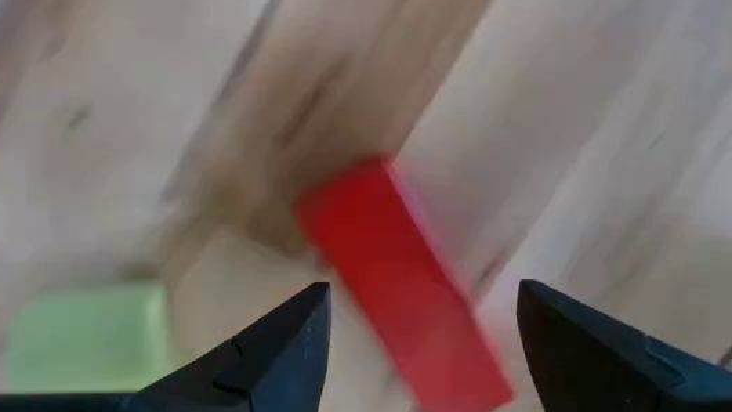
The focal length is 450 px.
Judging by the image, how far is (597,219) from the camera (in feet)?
0.42

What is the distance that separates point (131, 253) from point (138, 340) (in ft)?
0.08

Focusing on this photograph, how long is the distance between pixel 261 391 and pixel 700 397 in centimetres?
5.7

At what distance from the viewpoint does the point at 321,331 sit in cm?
9.3

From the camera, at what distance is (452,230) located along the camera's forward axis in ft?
0.41

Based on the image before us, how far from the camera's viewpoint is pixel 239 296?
120 mm

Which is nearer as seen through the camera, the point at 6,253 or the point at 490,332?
the point at 6,253

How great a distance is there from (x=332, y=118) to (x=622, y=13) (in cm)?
8.2

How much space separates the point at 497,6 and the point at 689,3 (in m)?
0.06

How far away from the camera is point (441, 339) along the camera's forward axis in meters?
0.12

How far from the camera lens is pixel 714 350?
14.9 centimetres

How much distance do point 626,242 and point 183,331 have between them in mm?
131

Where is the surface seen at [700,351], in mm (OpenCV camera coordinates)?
(118, 51, 148)

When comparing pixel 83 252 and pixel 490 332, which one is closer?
pixel 83 252

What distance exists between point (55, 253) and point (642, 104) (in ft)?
0.52

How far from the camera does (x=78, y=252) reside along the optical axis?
11.1 cm

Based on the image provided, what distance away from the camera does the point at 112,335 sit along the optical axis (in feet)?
0.38

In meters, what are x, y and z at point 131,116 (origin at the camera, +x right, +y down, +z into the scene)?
(-0.054, -0.021, 0.106)

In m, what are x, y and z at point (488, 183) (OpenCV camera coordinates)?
(0.034, -0.006, 0.122)

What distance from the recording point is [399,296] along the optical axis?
11.3 centimetres
